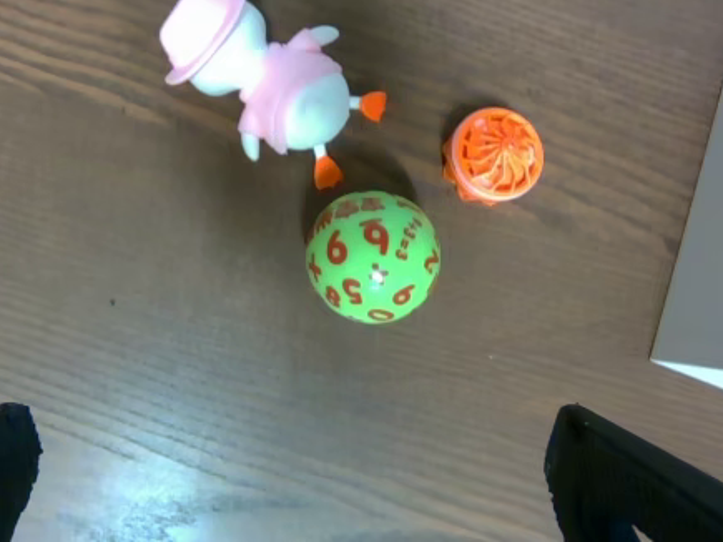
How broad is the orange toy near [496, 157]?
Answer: Roughly 5.4 cm.
